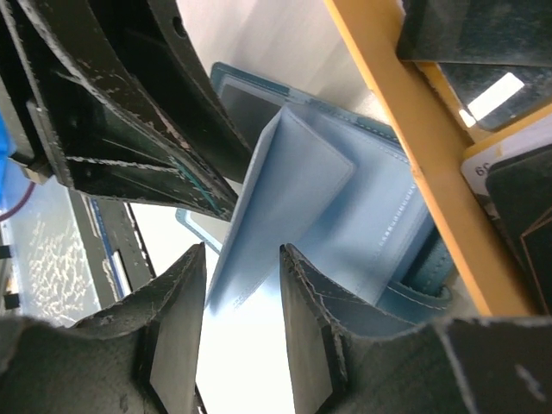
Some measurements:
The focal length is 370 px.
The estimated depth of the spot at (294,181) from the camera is 15.2 centimetres.
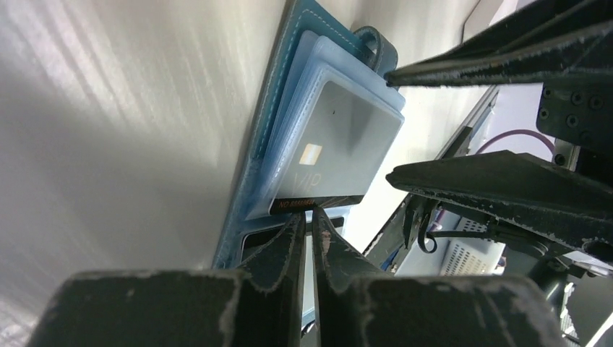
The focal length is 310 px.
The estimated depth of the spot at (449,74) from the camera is 11.3 centimetres.
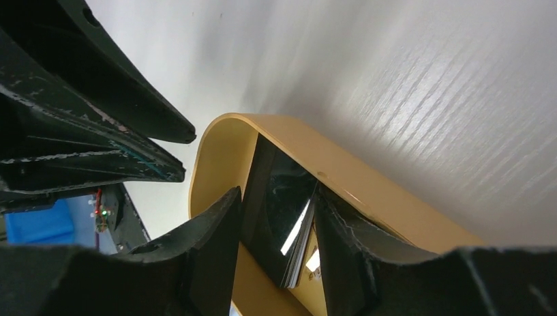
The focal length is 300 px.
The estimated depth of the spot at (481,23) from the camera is 10.8 centimetres.
